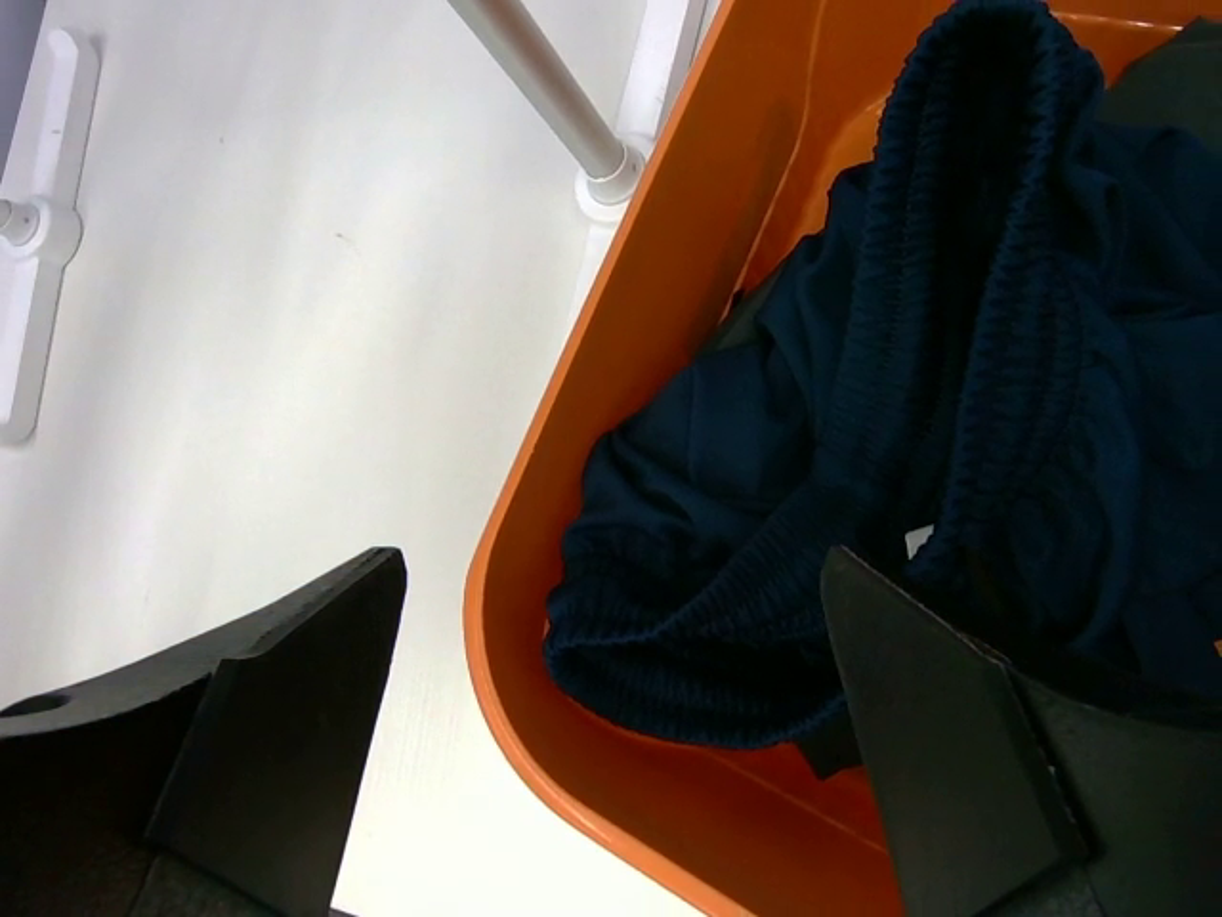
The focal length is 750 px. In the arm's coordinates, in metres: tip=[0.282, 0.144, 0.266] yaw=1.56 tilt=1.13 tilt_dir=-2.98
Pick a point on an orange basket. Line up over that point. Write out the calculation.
Orange basket: pixel (650, 249)
Going straight down, the gripper lands at: (713, 589)
Error right in the image: about -0.022 m
Error up in the image: about 0.125 m
Image right, in the arm's axes = (cos(yaw), sin(yaw)) = (cos(1.56), sin(1.56)) = (0.011, 1.000)
Image up, in the arm's axes = (-sin(yaw), cos(yaw)) = (-1.000, 0.011)
Move = error right * image right + error up * image up = -0.022 * (0.011, 1.000) + 0.125 * (-1.000, 0.011) = (-0.125, -0.021) m
New position = tip + move = (0.282, 0.144) + (-0.125, -0.021) = (0.157, 0.123) m
Length of the move = sqrt((-0.125)^2 + (-0.021)^2) = 0.127 m
Lined up before moving (within 0.02 m)? 0.127 >= 0.02, so no
